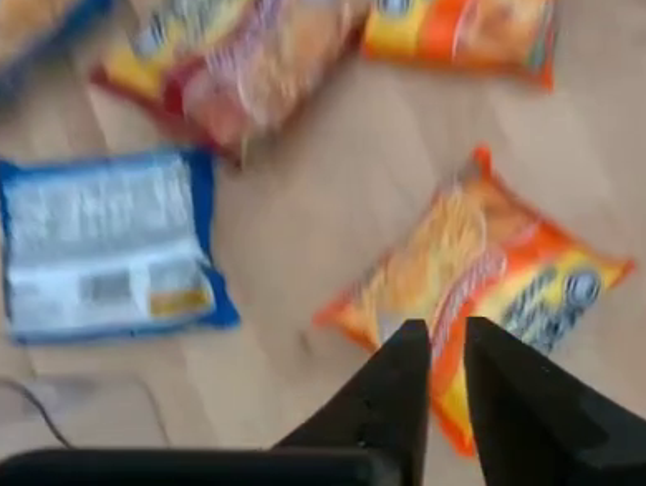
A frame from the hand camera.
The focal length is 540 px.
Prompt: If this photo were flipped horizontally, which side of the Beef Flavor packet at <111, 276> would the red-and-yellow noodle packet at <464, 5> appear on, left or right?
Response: left

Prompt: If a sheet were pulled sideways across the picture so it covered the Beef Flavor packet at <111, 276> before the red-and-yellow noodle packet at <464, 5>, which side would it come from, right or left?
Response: left

